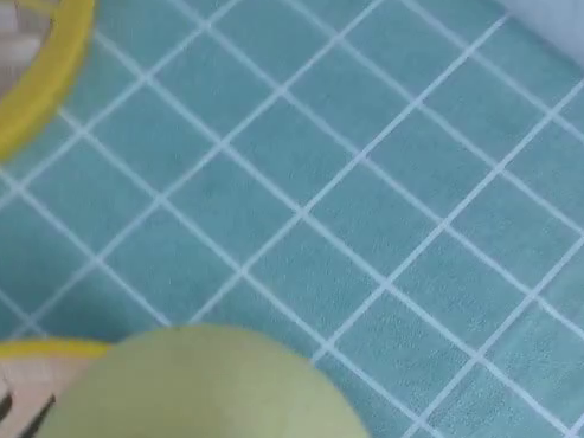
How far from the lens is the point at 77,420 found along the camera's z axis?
0.416ft

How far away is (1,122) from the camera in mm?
445

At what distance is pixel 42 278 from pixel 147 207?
5.5 centimetres

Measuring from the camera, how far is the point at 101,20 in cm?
49.5

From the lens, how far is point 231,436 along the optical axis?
118 mm

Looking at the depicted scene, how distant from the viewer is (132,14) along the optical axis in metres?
0.499

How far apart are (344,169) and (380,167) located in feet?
0.054

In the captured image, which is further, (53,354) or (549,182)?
(549,182)

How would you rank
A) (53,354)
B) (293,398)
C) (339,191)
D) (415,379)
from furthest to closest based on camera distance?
(339,191)
(415,379)
(53,354)
(293,398)

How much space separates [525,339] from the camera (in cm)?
46.0

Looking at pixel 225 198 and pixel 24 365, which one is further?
pixel 225 198

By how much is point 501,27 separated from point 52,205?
226 mm

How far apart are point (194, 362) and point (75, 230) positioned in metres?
0.333

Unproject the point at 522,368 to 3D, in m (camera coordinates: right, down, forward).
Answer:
(0.094, 0.062, 0.454)

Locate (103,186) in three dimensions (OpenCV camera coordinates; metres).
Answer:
(-0.081, -0.014, 0.460)

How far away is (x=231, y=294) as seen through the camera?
0.446m

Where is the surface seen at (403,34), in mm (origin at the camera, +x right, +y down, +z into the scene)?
(50, -84, 514)

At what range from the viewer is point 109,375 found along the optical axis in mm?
128

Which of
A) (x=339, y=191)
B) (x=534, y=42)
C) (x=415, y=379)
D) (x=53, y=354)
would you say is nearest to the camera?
(x=53, y=354)

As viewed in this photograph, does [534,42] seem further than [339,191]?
Yes

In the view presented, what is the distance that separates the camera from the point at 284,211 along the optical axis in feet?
1.530

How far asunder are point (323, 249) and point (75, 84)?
5.26 inches

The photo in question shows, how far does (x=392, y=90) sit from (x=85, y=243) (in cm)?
15.7
